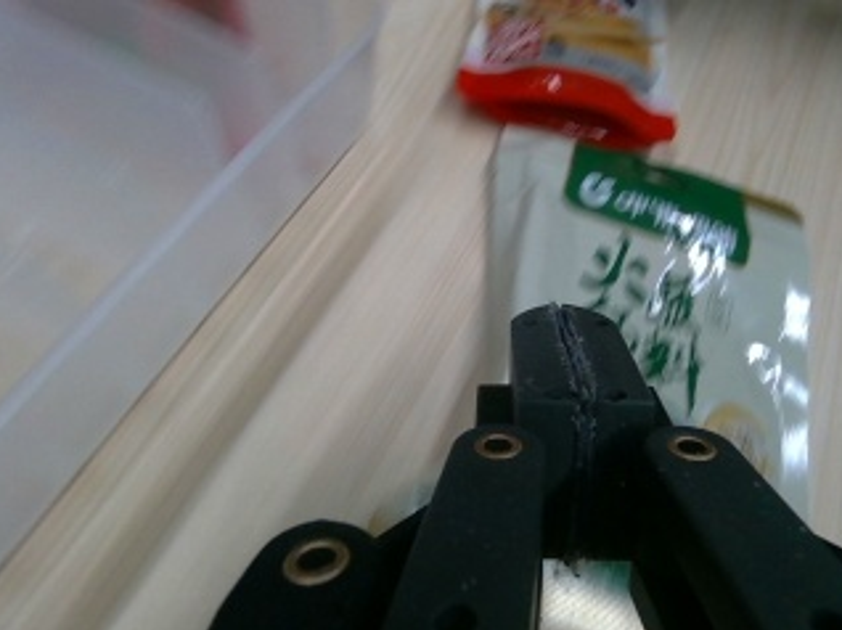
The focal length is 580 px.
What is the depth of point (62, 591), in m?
0.137
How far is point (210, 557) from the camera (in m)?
0.145
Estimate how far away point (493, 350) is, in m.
0.186
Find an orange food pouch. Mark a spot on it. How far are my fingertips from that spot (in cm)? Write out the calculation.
Where the fingertips would meet: pixel (557, 356), depth ≈ 11.4 cm
Orange food pouch: pixel (560, 72), depth ≈ 22.7 cm
Ahead = object depth - fingertip depth = 22.7 - 11.4 = 11.3 cm
Right of the fingertips ≈ 1.1 cm
Down from the fingertips ≈ -10.5 cm
Straight-line distance = √(ahead² + right² + down²) = √(11.3² + 1.1² + (-10.5)²) = 15.5 cm
